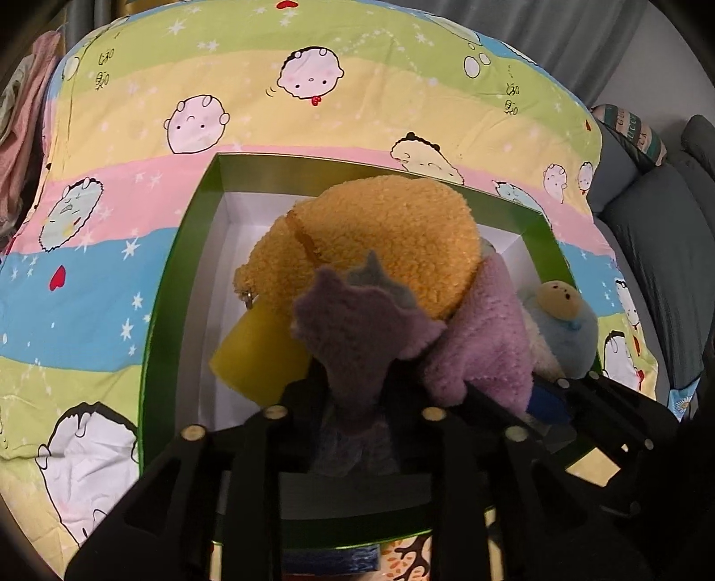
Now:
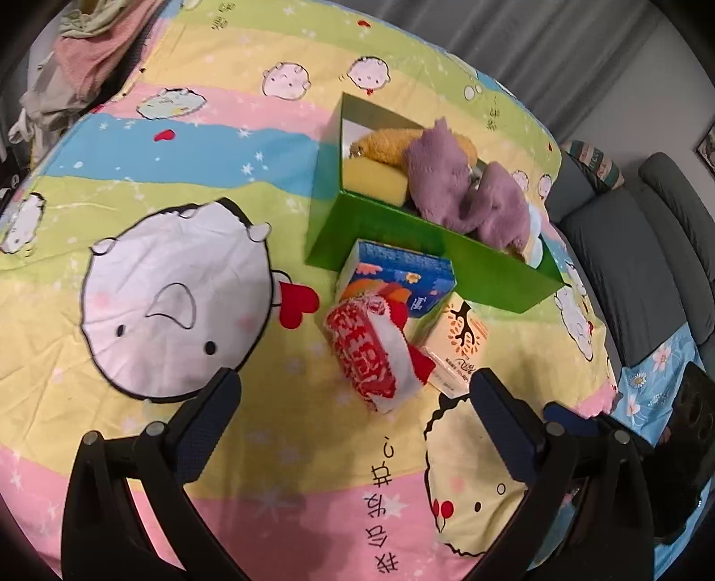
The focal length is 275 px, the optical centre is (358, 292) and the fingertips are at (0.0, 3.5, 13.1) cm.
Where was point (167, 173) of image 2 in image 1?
[60, 353]
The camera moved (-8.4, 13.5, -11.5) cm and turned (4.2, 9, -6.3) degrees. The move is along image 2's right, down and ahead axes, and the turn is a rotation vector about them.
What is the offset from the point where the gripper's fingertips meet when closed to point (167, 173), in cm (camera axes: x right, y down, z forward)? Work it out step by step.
Same point in image 1: (60, 353)
Lens distortion: too large to triangulate
Depth by eye ≈ 18.7 cm
Right of the camera ≈ -17.4 cm
Down from the camera ≈ -10.8 cm
From the fingertips = (right, down, depth) − fingertips = (-17.4, -10.8, 18.7) − (0.0, 3.5, 13.1) = (-17.4, -14.3, 5.6) cm
Is that point where the fingertips would close? no
